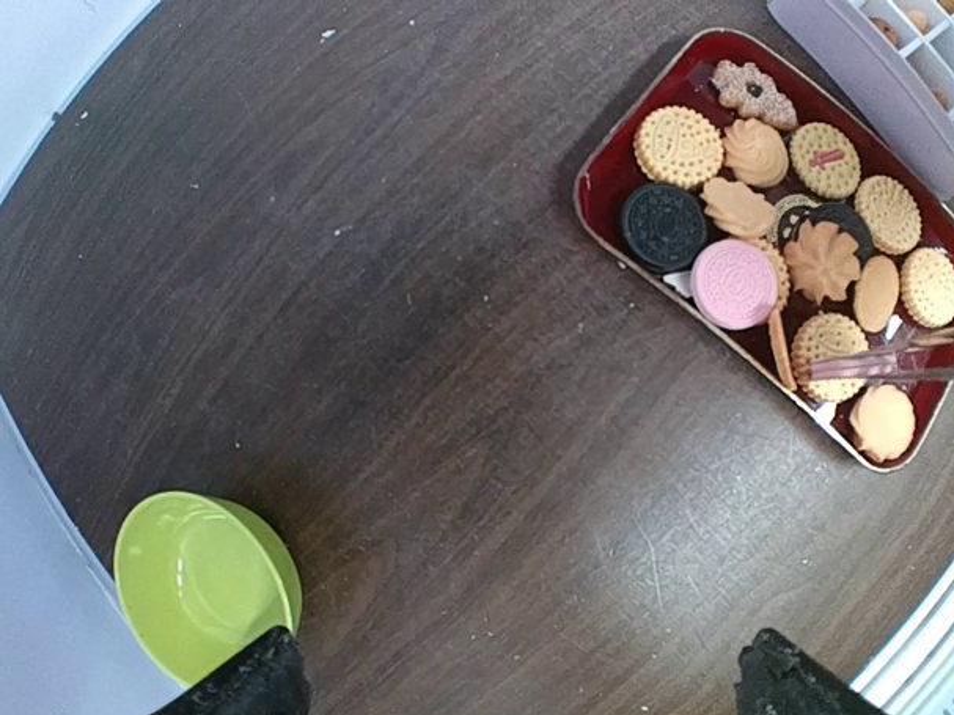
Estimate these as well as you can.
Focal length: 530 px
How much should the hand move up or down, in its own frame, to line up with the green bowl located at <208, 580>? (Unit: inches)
Move the gripper 4.6 inches down.

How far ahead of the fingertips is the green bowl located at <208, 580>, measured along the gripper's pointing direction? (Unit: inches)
About 4.9 inches, forward only.

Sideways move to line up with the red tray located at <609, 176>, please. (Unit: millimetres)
Something like 44 millimetres right.

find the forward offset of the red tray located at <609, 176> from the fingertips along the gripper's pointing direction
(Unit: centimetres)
Roughly 21.4 centimetres.

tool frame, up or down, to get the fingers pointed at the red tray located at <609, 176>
Shift up.

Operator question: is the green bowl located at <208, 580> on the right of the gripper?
no

